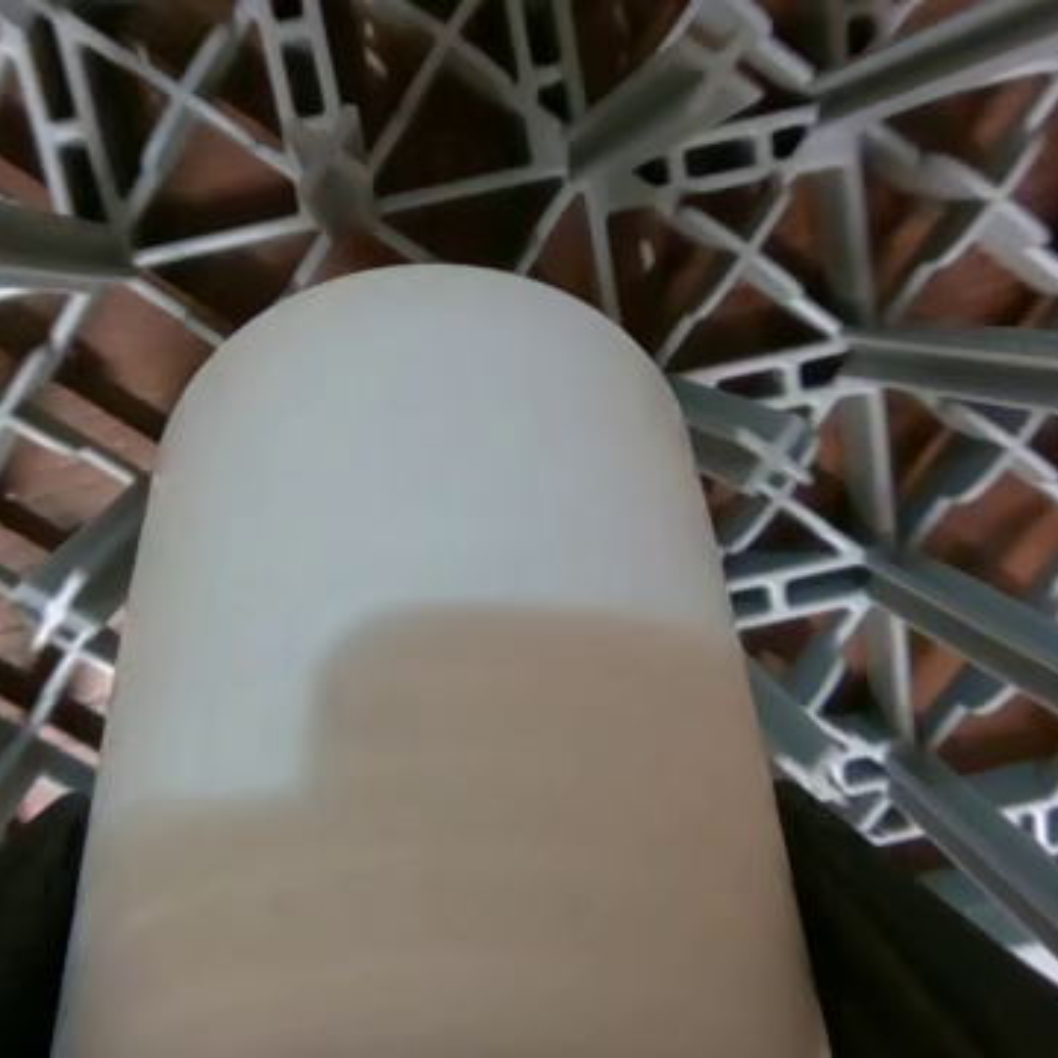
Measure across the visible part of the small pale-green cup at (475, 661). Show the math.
True span ≈ 5.8 cm
Opposite edges: (121, 661), (742, 661)
Span in the image = 742 - 121 = 621 px
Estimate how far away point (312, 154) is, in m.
0.195
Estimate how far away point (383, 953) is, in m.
0.064
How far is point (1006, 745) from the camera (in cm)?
24.9
